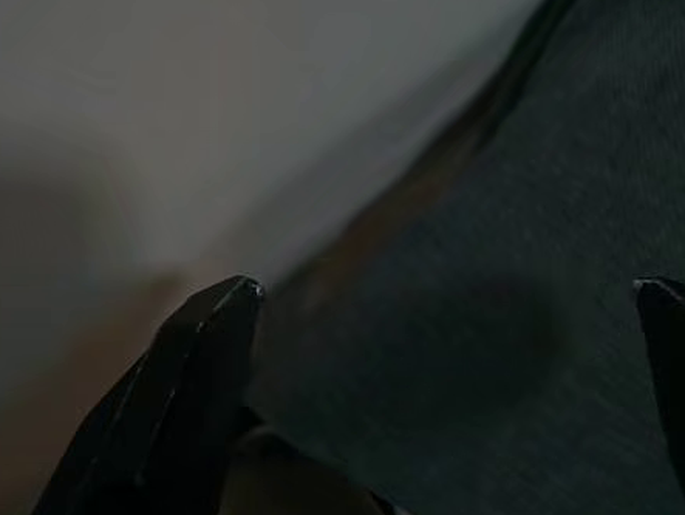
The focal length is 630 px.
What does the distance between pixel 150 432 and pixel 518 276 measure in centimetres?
11.6

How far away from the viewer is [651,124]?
153 millimetres

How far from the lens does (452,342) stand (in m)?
0.170

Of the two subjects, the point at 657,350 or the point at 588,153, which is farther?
the point at 588,153

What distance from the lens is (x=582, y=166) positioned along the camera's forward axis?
0.160 m

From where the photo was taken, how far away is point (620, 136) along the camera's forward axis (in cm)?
15.6

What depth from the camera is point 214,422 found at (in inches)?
3.59

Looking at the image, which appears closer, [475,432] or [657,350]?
[657,350]

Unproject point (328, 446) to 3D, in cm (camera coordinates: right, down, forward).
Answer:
(-0.4, 5.3, 18.1)

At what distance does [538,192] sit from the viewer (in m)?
0.164

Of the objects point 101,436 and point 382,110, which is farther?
point 382,110

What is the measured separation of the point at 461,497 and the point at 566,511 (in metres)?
0.028

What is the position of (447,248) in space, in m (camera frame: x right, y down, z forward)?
(0.029, -0.003, 0.172)

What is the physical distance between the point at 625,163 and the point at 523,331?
0.171 ft

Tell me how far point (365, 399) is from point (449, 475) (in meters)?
0.031

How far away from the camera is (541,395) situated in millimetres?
163

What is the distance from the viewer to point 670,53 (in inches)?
5.84

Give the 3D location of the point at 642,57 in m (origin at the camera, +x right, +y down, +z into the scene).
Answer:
(0.076, -0.051, 0.151)

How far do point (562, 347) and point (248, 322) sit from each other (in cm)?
9.1

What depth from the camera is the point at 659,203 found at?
15.6 cm

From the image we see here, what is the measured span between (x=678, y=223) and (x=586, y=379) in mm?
46
